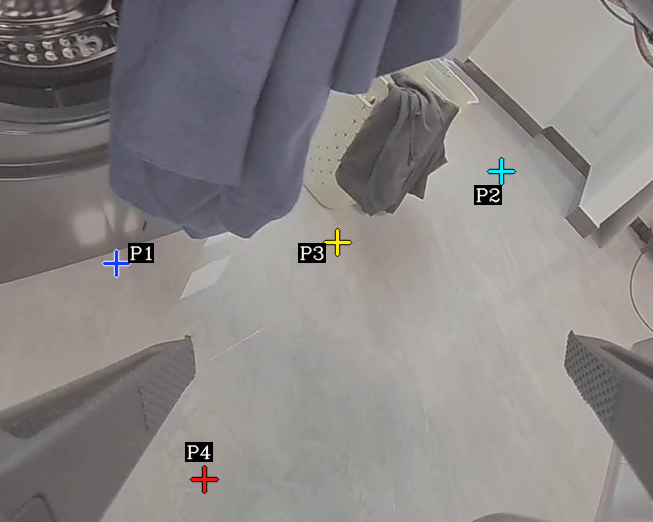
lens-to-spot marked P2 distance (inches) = 62.3
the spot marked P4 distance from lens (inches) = 20.5
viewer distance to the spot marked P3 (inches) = 34.9
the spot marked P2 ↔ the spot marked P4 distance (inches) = 61.7
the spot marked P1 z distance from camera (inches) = 24.2
